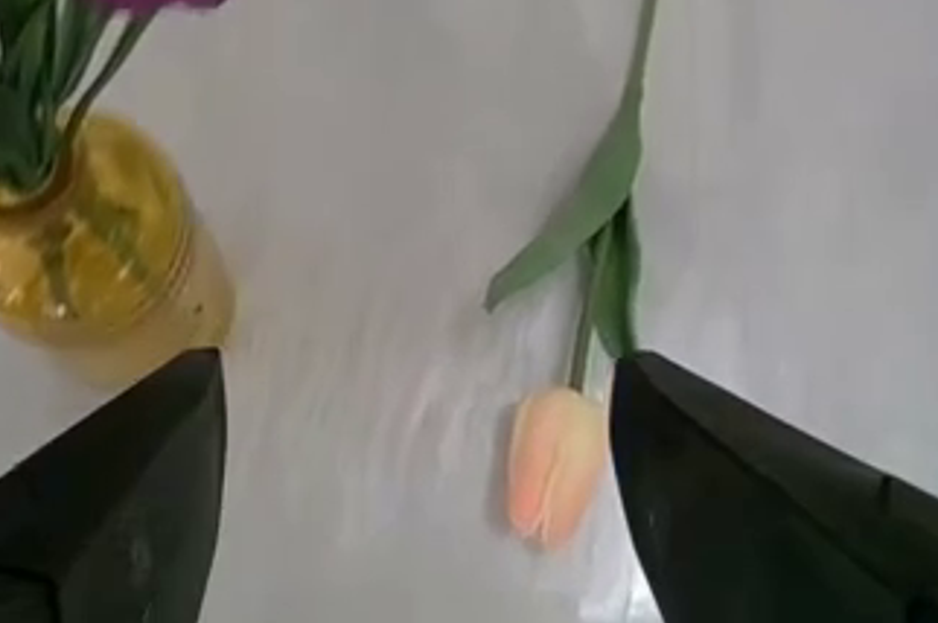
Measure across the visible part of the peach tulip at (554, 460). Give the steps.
True size ≈ 4.6 cm
Opposite edges: (534, 544), (572, 392)
Size in the image = √((572 − 534)² + (544 − 392)²) = 157 px
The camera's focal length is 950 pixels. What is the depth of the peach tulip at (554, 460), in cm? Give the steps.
Distance from the camera = focal length × true size / size in the image = 950 × 4.6 / 157 = 27.8 cm
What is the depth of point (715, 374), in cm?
30.8
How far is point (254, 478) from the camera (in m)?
0.308
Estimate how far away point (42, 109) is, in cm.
17.5
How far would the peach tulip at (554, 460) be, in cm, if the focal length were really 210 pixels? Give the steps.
Distance from the camera = focal length × true size / size in the image = 210 × 4.6 / 157 = 6.2 cm
